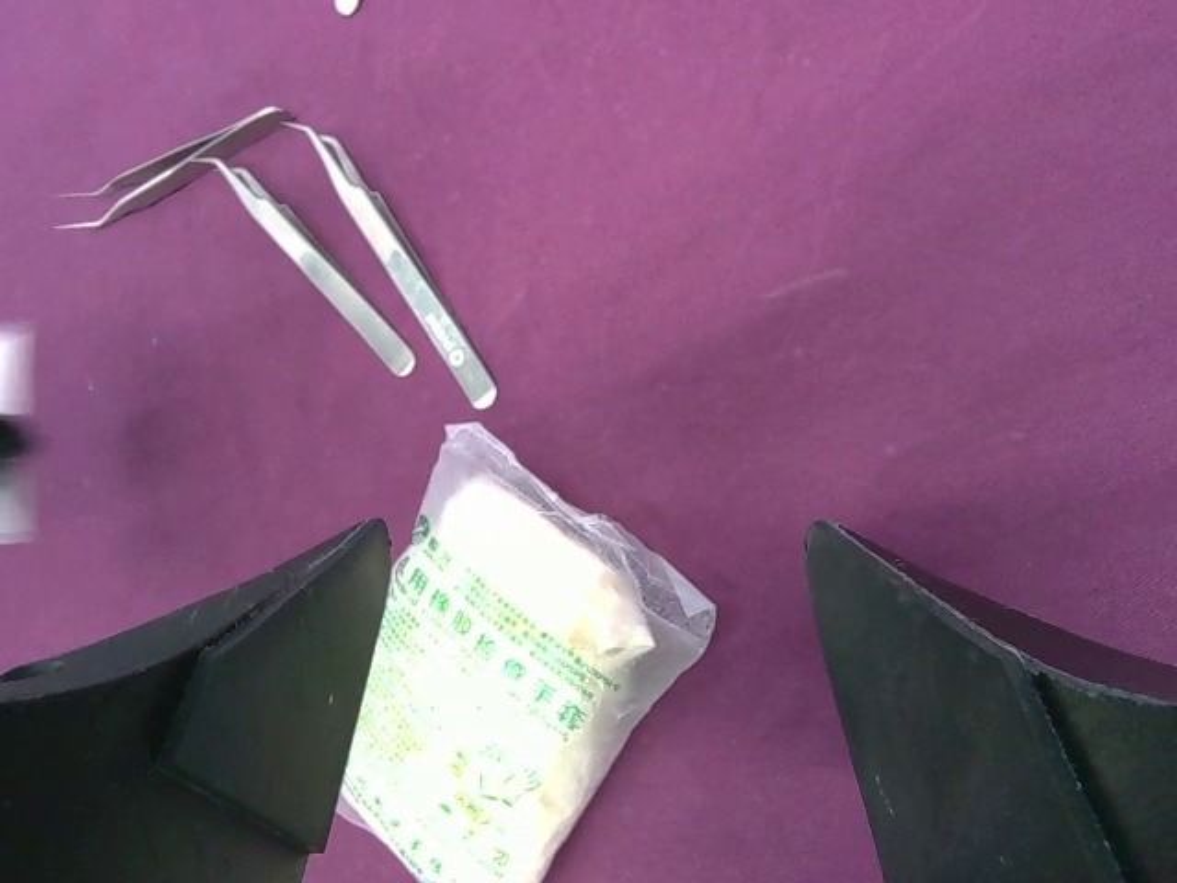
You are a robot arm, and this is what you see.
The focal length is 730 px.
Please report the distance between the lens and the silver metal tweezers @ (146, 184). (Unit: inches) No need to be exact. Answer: 11
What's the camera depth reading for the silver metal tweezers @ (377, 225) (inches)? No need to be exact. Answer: 9
